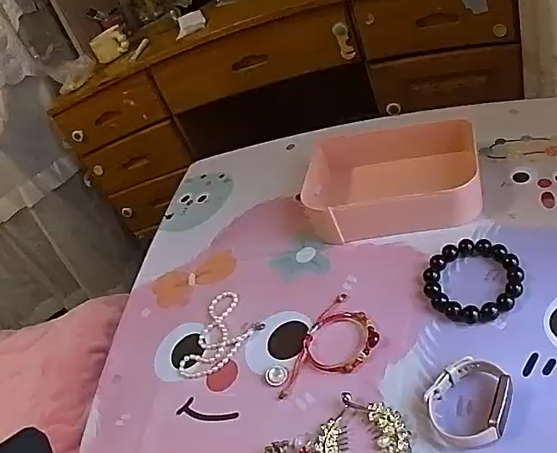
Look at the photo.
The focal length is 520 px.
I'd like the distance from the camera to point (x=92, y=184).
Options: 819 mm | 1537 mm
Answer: 1537 mm
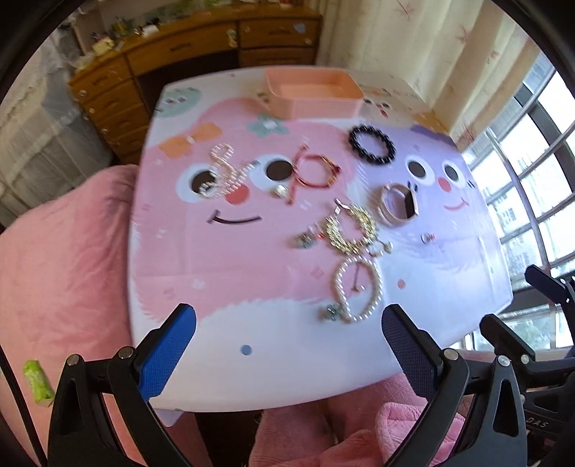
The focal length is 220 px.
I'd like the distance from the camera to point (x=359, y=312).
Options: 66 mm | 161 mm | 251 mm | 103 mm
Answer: 251 mm
